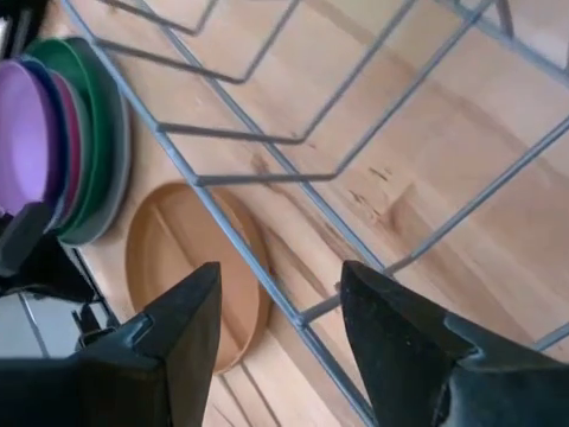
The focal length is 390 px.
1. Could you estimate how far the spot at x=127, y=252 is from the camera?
roughly 39.7 cm
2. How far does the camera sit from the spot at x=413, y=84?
roughly 24.8 cm
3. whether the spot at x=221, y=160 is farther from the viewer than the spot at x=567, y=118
yes
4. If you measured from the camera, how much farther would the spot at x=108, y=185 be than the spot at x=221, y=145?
roughly 7.6 cm
